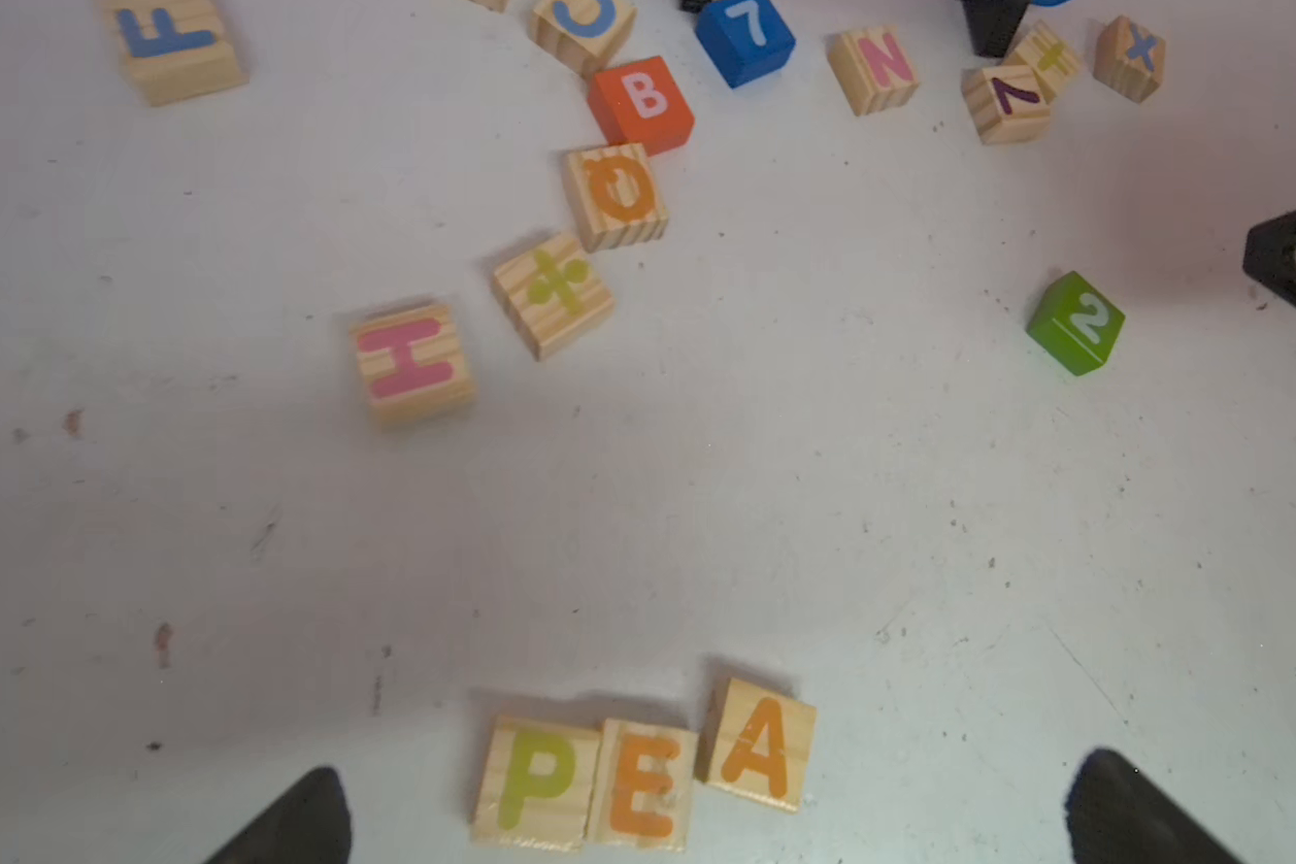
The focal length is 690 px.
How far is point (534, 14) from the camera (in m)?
0.255
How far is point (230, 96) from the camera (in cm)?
22.7
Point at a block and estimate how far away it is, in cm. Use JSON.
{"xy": [758, 744], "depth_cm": 20.7}
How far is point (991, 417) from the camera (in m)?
0.280
